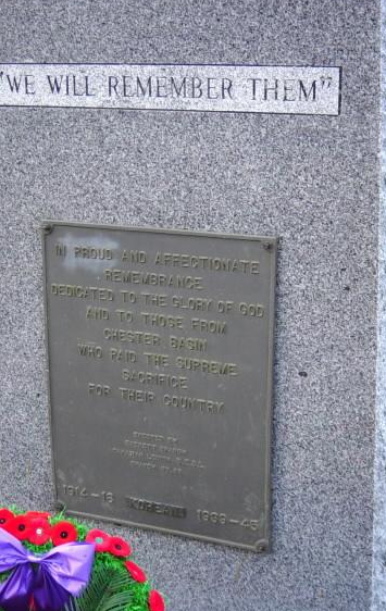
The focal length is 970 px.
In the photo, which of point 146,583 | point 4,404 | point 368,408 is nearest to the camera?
point 146,583

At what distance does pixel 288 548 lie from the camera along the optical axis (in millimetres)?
3339

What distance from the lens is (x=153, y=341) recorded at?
11.1ft

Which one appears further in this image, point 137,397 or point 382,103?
point 137,397

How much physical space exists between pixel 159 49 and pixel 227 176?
469 millimetres

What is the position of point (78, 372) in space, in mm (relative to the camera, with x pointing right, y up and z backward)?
(-414, -242, -3508)

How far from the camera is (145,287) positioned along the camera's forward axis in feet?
11.0

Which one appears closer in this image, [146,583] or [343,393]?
[146,583]

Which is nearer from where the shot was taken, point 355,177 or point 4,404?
point 355,177

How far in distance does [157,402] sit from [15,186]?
0.92 m

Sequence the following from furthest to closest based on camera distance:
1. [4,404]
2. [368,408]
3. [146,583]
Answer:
[4,404]
[368,408]
[146,583]

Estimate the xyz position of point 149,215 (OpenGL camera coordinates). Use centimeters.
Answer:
(-15, 30, -330)

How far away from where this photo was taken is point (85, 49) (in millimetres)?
3267

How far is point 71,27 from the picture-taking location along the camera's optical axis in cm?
327

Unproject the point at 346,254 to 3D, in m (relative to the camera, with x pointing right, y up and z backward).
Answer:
(0.48, 0.16, -3.04)

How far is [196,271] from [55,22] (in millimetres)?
969

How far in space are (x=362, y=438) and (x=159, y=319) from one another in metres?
0.80

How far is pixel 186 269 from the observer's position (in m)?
3.26

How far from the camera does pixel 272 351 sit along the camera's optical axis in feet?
10.4

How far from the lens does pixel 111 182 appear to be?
3325 millimetres

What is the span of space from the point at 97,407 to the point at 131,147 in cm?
94

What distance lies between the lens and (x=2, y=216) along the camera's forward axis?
11.6 ft

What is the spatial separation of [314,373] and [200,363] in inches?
15.6
